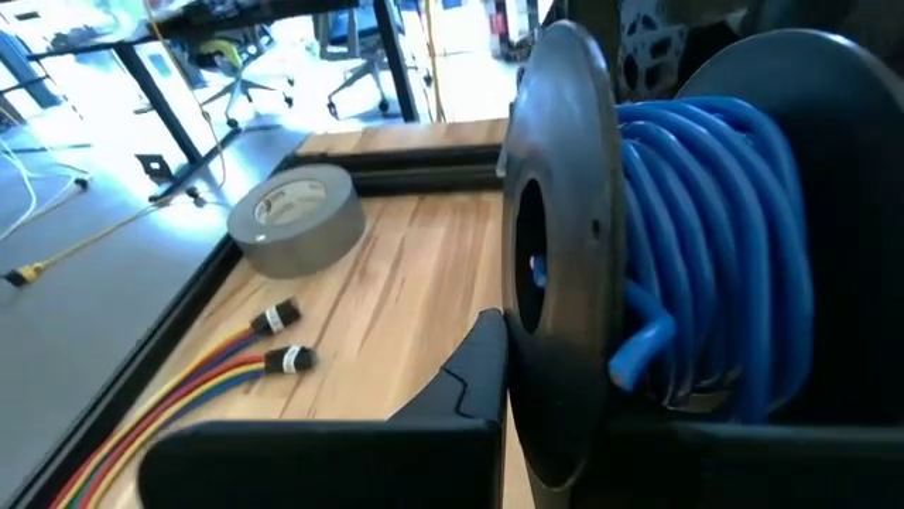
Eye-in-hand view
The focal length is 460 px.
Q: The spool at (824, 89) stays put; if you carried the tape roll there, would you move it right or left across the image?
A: Right
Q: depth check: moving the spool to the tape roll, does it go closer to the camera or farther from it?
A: Farther
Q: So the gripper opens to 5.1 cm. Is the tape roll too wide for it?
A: Yes
